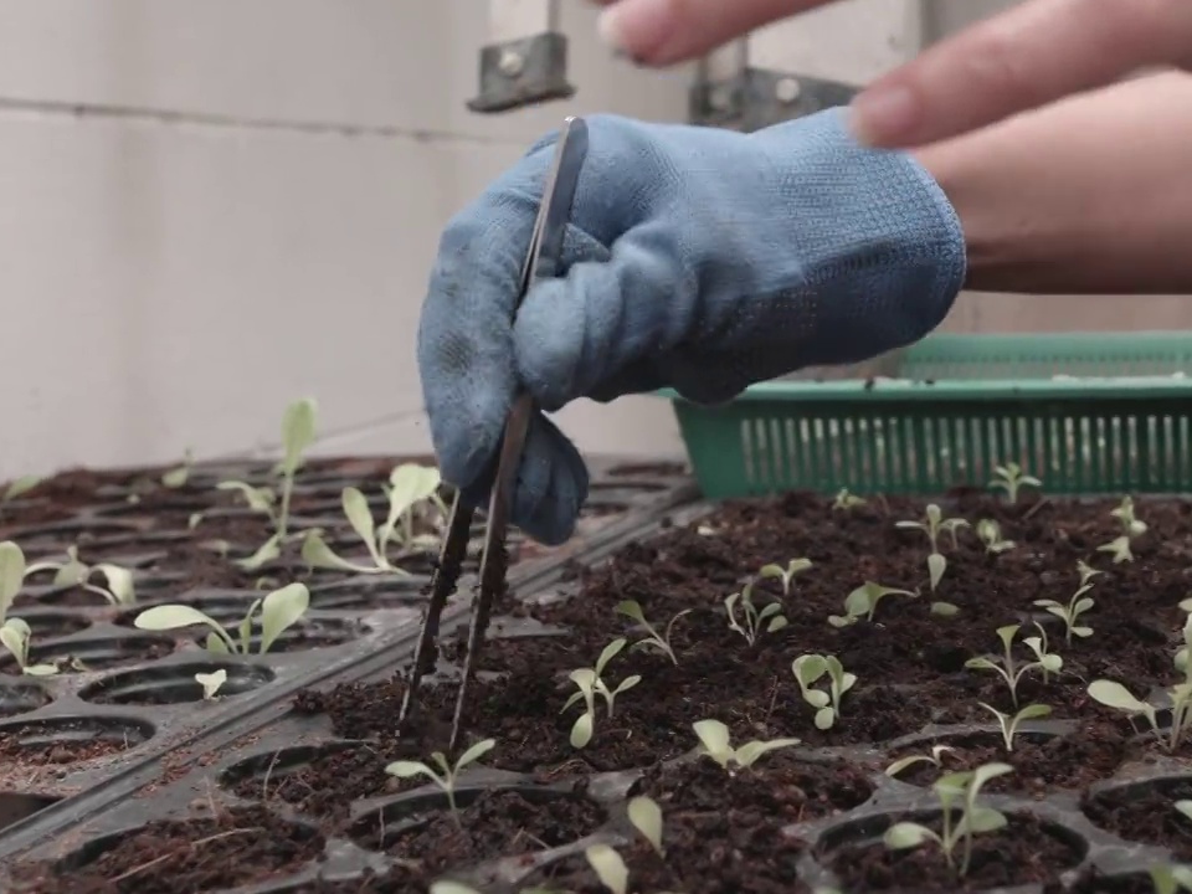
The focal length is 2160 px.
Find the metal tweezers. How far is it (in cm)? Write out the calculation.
Location: (505, 462)
Opposite edges: (450, 753), (576, 122)
Span in the image = sqrt((576 - 450)**2 + (753 - 122)**2) = 643 px
Real span ~ 14.1 cm
Distance from the camera = focal length * real span / span in the image = 2160 * 14.1 / 643 = 47.4 cm
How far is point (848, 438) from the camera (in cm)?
74.6
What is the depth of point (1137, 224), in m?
0.59
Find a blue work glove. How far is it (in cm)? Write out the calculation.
Location: (676, 287)
Opposite edges: (421, 373), (939, 190)
Span in the image = sqrt((939 - 421)**2 + (373 - 190)**2) = 549 px
Real span ~ 13.3 cm
Distance from the camera = focal length * real span / span in the image = 2160 * 13.3 / 549 = 52.3 cm
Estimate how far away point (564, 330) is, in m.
0.47
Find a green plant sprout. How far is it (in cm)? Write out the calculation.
Location: (241, 637)
Opposite edges: (137, 627), (309, 606)
Span in the image = sqrt((309 - 137)**2 + (627 - 606)**2) = 173 px
Real span ~ 4.3 cm
Distance from the camera = focal length * real span / span in the image = 2160 * 4.3 / 173 = 53.7 cm
